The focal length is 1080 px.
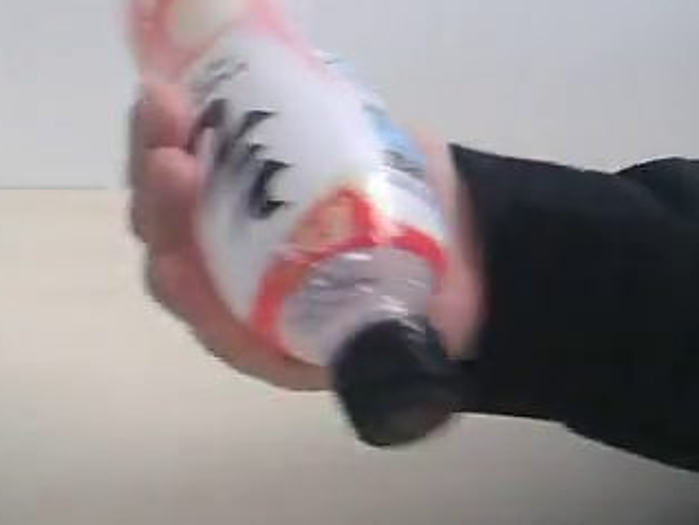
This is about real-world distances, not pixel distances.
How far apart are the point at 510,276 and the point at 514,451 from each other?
0.155 meters

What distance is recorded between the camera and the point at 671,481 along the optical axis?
1.512 feet

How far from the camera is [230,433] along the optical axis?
45.8cm

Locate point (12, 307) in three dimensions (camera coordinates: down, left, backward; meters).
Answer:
(0.022, 0.170, -0.534)

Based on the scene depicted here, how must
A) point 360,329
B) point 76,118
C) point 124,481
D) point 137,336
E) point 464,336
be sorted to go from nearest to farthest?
point 360,329 < point 464,336 < point 124,481 < point 137,336 < point 76,118

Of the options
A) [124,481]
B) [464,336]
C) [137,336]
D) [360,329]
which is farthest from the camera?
[137,336]

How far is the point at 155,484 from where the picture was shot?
423 mm

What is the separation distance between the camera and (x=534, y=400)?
353 millimetres

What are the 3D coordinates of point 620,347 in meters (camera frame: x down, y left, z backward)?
(0.026, -0.082, -0.345)

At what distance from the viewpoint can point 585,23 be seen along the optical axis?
67.4 cm

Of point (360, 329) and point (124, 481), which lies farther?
point (124, 481)

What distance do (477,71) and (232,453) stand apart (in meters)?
0.326

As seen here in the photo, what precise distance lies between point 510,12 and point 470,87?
0.048 meters

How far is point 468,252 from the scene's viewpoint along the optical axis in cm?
33.1

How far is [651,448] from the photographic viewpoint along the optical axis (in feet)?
1.215

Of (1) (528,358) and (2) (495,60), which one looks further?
(2) (495,60)

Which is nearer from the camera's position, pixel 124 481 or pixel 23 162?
pixel 124 481

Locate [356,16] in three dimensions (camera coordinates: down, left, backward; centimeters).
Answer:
(-14.2, -0.3, -64.5)

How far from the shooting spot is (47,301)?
1.776ft

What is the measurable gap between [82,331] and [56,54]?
192 mm

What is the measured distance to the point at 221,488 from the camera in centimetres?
42.5

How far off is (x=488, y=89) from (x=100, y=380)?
32.3cm

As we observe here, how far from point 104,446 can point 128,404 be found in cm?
3.2
